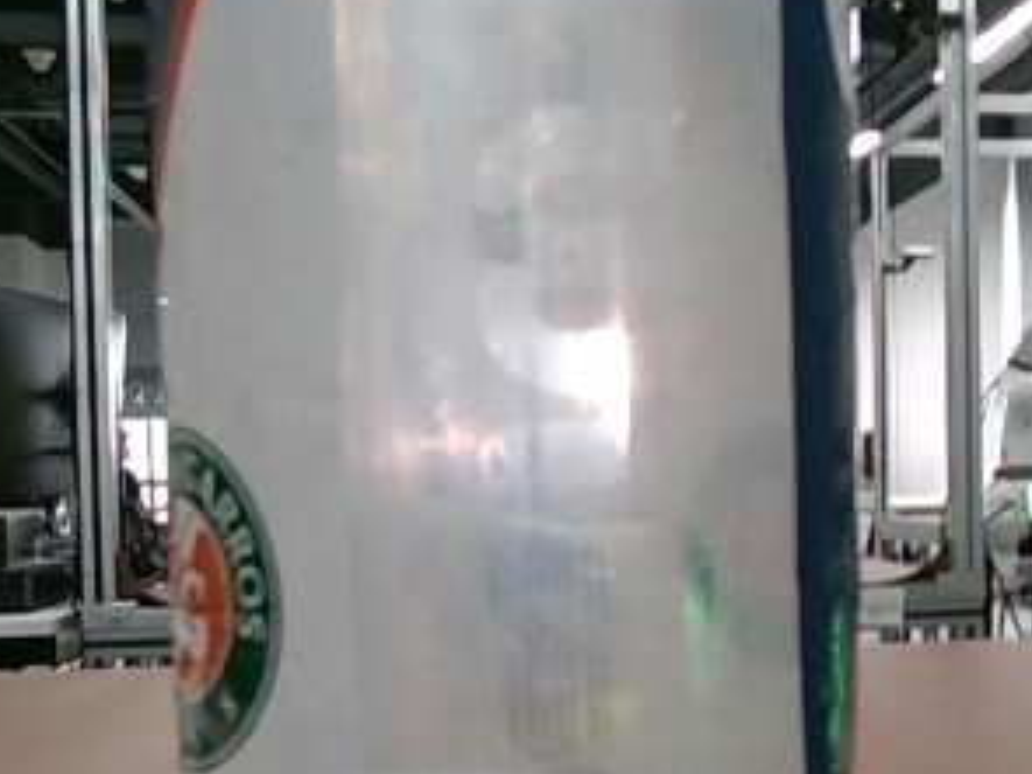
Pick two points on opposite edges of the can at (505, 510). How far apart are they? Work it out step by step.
Actual size ≈ 5.9 cm
Endpoints: (174, 515), (853, 505)
Size in the image = √((853 − 174)² + (515 − 505)²) = 679 px
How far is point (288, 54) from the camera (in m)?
0.108
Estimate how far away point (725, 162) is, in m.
0.111
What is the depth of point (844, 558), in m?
0.120
